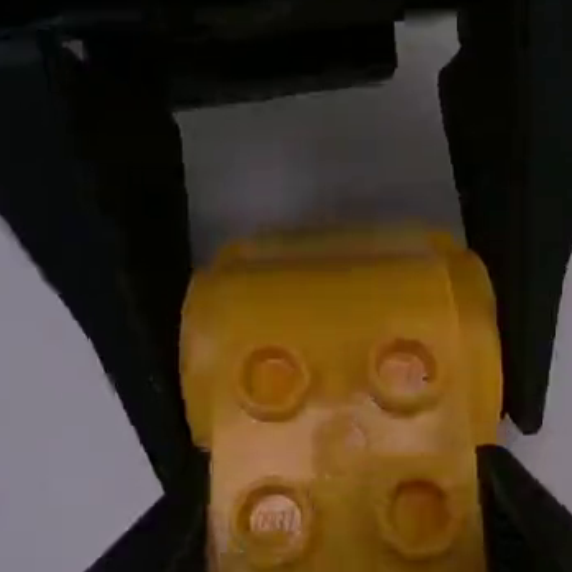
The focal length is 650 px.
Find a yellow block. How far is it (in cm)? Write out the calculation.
Location: (342, 364)
Edges: (193, 433), (495, 433)
Apparent size = 495 - 193 = 302 px
True size ≈ 4.1 cm
Distance = focal length * true size / apparent size = 650 * 4.1 / 302 = 8.8 cm
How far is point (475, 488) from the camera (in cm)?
7.8
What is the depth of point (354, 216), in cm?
15.6
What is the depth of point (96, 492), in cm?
13.1
